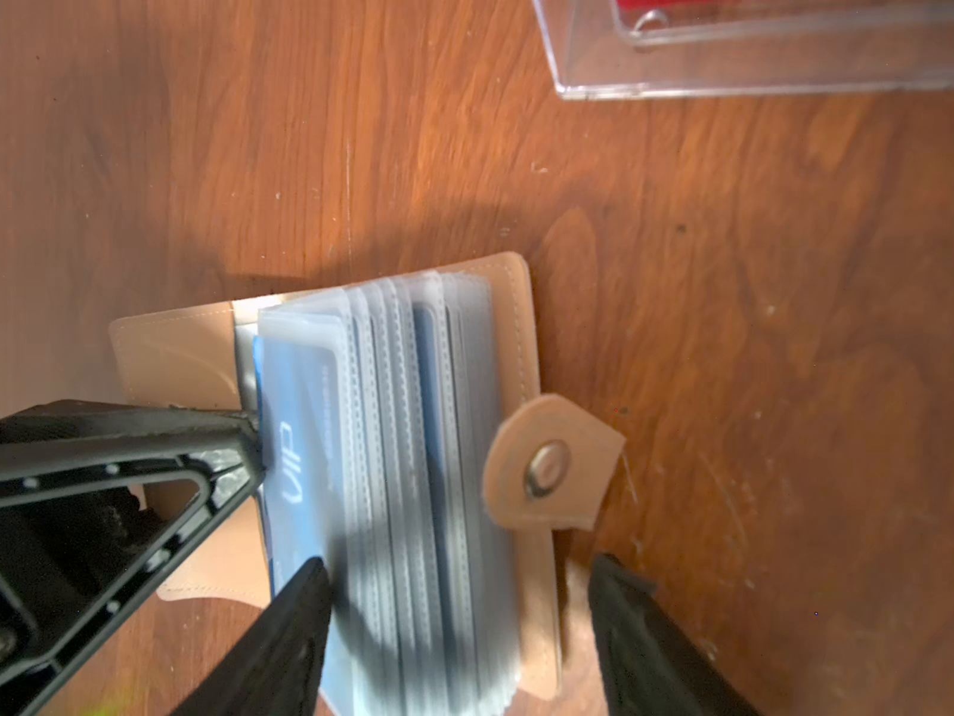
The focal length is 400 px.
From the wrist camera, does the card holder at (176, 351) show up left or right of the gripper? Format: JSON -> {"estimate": "left"}
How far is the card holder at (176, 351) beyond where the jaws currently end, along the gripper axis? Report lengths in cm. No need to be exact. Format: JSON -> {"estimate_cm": 8}
